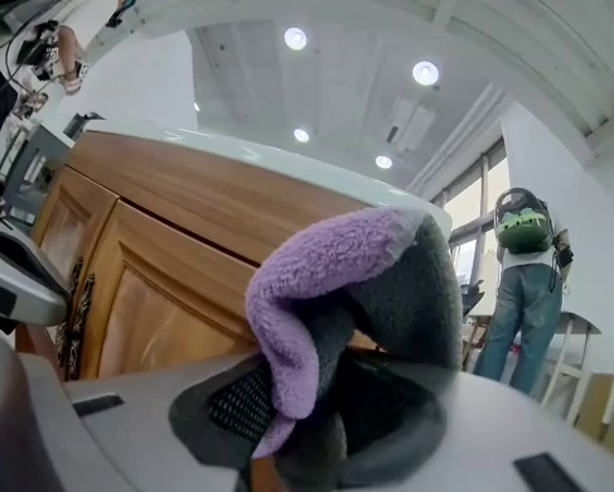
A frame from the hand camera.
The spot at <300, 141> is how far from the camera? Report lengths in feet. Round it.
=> 19 feet
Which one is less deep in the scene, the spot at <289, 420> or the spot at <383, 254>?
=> the spot at <383, 254>
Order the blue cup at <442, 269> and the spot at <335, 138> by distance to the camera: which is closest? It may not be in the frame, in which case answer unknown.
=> unknown
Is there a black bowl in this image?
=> no
